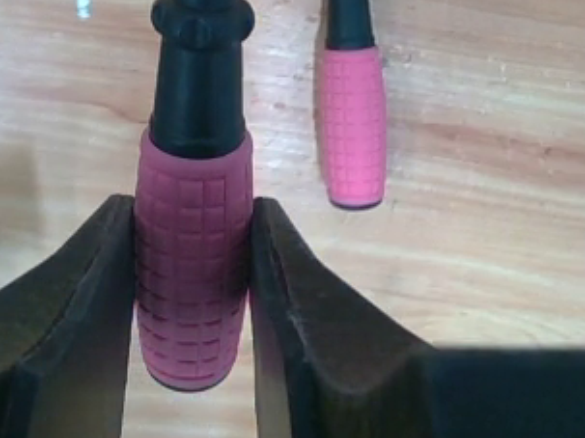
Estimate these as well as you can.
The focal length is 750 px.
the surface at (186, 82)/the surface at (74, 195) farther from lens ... the surface at (74, 195)
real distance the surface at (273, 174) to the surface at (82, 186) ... 69mm
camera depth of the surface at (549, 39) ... 265mm
